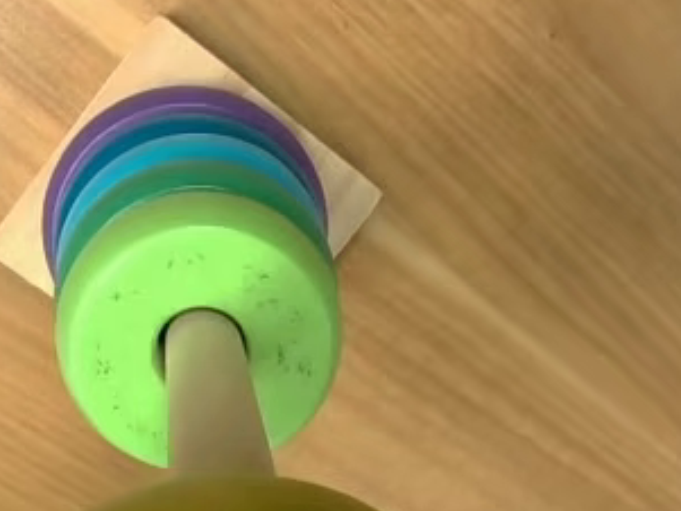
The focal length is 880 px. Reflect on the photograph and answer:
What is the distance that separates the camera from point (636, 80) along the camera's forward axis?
0.942 ft

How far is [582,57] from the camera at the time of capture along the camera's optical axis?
0.28 metres

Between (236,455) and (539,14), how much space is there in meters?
0.20

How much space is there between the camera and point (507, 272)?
0.977 feet

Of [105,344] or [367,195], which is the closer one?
[105,344]

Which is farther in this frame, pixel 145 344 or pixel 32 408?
pixel 32 408

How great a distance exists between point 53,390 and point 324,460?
95 millimetres

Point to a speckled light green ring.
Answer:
(118, 353)

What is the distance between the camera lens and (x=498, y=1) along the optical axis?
271 millimetres

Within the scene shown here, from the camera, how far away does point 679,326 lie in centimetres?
31.6

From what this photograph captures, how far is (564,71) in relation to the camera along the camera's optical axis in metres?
0.28

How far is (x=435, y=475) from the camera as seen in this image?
315 millimetres

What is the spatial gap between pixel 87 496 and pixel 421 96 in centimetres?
17.2

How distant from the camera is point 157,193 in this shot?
0.17m

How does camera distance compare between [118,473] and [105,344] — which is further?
[118,473]

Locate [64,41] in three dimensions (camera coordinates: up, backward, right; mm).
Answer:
(62, -248, -80)

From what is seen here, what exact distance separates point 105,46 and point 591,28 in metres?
0.15

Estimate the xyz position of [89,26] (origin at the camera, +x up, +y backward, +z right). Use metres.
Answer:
(0.067, -0.248, -0.073)
